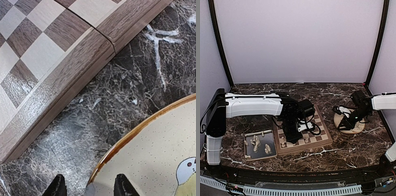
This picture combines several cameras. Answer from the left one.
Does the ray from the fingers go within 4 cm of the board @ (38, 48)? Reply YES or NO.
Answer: NO
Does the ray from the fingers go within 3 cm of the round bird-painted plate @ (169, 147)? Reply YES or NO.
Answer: NO
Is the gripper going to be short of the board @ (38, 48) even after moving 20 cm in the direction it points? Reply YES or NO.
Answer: NO
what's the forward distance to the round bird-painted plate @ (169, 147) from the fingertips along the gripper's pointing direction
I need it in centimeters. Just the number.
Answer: 1.6
